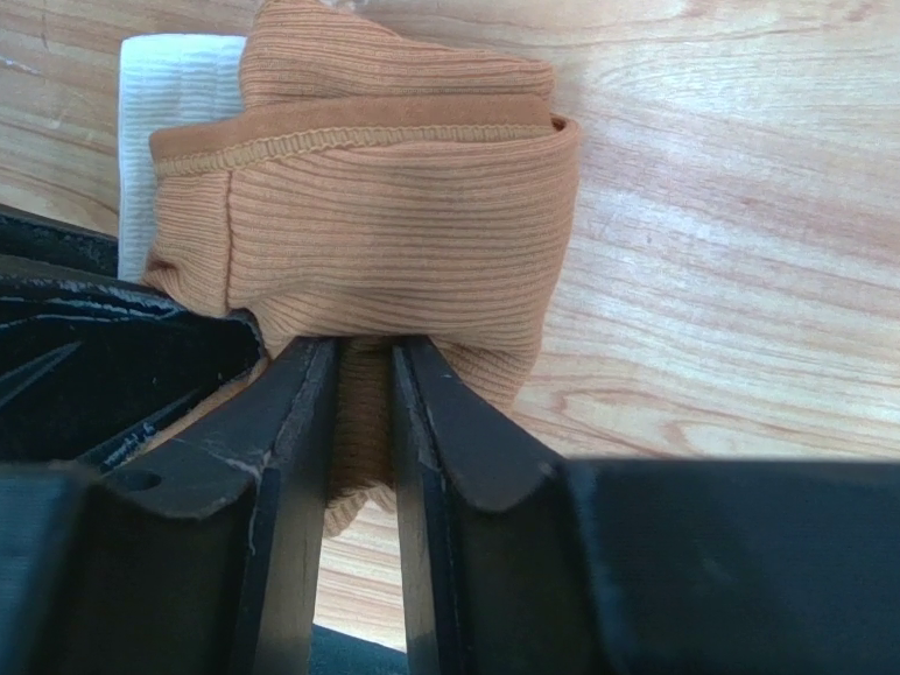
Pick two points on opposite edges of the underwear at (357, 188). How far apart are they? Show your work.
Physical size ≈ 8.0 cm
Endpoints: (247, 36), (513, 403)
Size in pixels = √((513 - 247)² + (403 - 36)²) = 453 px
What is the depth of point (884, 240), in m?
0.144
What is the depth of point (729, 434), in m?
0.157
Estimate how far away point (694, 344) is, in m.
0.155
